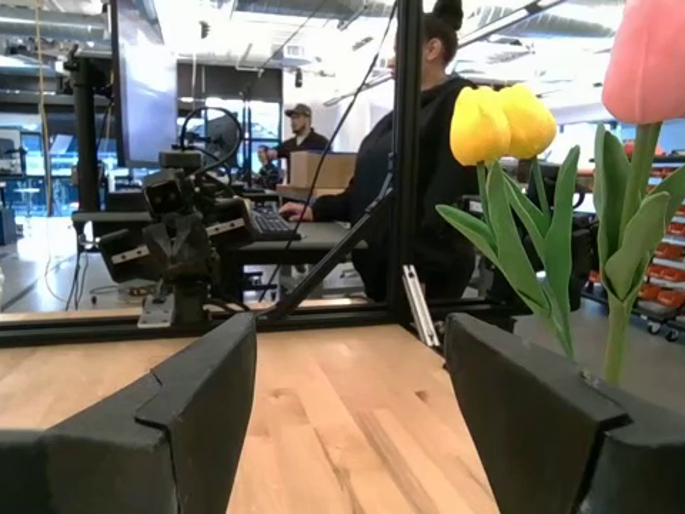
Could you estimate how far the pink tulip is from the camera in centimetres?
15.4 centimetres
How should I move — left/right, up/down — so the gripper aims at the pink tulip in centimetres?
Right 11.5 centimetres, up 7.4 centimetres
